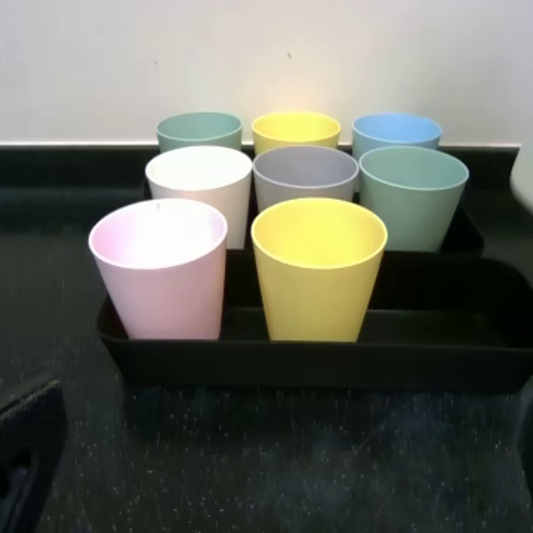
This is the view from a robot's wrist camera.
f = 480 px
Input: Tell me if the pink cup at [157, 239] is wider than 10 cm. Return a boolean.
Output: False
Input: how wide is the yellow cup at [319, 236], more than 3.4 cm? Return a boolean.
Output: True
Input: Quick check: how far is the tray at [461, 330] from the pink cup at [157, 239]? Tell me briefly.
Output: Around 21.2 cm, point to point.
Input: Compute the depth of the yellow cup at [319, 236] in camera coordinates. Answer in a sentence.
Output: It's roughly 30.7 cm from the lens.
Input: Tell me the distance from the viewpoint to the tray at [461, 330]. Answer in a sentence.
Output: The tray at [461, 330] sits about 32.7 cm away.
